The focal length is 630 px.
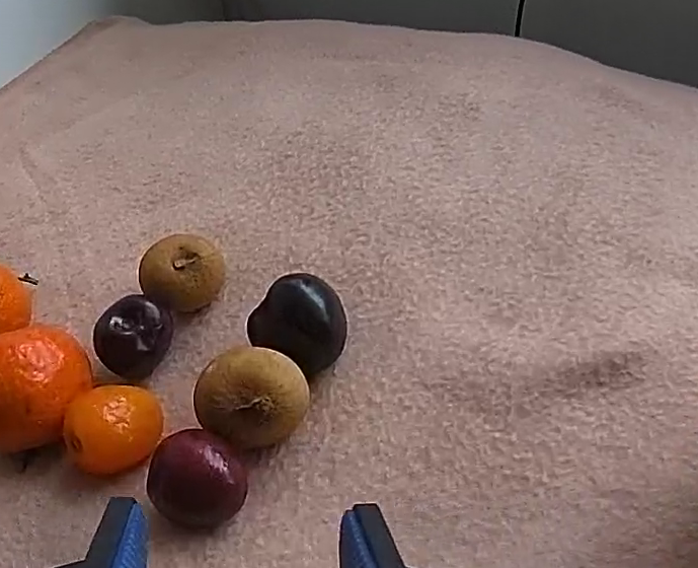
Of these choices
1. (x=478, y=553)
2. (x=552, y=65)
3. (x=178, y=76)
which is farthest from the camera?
(x=178, y=76)

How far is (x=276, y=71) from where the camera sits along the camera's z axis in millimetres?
290

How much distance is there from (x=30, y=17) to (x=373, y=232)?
297 mm

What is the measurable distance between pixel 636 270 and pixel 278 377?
117 mm

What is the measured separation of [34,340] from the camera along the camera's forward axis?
159 millimetres

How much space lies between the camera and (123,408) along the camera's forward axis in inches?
6.03

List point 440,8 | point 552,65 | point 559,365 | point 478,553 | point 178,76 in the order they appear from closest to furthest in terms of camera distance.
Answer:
point 478,553, point 559,365, point 552,65, point 178,76, point 440,8

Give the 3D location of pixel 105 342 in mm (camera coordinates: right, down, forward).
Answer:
(-70, 16, 171)

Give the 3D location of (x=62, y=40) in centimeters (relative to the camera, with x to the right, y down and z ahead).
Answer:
(-18.6, -17.3, 37.2)

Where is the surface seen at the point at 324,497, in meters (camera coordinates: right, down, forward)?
(-0.005, 0.052, 0.146)

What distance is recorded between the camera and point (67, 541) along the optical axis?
14.2cm

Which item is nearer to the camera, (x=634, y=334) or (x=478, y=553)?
(x=478, y=553)

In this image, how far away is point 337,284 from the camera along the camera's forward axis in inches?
7.64

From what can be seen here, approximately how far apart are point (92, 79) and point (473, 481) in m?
0.30

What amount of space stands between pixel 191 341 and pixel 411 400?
7.1 centimetres

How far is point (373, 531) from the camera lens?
0.10 meters

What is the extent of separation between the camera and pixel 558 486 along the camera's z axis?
0.14 meters

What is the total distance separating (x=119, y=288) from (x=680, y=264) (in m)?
0.19

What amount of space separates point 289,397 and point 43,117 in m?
0.25

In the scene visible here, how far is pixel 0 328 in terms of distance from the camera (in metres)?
0.18

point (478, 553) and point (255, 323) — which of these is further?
point (255, 323)

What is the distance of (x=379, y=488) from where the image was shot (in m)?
0.15

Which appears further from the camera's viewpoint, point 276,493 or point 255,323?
point 255,323
